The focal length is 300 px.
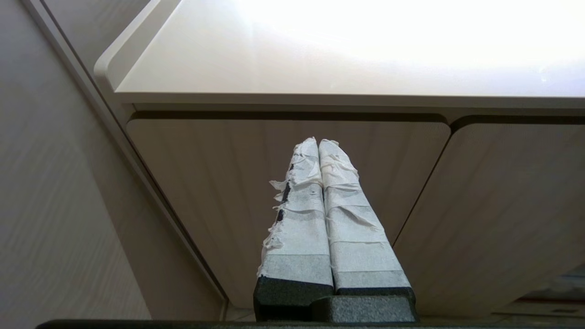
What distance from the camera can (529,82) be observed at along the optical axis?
32.4 centimetres

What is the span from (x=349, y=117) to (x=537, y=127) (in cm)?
21.8

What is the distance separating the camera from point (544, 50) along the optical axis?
14.22 inches

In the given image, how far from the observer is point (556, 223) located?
0.51 m

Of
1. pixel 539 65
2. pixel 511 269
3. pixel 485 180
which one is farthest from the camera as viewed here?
pixel 511 269

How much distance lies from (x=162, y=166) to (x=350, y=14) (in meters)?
0.35

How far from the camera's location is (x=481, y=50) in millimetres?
365

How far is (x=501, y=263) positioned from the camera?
641 millimetres

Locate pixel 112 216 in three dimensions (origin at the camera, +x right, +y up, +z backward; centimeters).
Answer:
(-26.9, -7.1, -43.9)

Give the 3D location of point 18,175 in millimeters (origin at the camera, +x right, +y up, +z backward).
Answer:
(-280, -7, -301)

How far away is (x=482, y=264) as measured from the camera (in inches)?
25.51

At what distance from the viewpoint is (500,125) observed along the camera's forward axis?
343mm

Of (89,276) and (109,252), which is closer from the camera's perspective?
(89,276)

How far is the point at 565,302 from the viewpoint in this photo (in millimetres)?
930

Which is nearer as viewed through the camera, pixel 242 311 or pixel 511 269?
pixel 511 269

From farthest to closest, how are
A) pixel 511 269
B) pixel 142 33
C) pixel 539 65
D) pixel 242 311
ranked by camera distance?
1. pixel 242 311
2. pixel 511 269
3. pixel 142 33
4. pixel 539 65

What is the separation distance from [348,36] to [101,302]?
501mm

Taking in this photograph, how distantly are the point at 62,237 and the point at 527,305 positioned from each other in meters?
1.24

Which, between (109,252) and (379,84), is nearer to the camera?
(379,84)

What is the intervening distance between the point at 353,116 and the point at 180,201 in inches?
12.80

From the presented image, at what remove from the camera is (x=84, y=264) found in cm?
38.7

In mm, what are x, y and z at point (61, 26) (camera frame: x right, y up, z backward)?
(-261, 160, -333)

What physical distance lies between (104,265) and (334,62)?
0.42 m
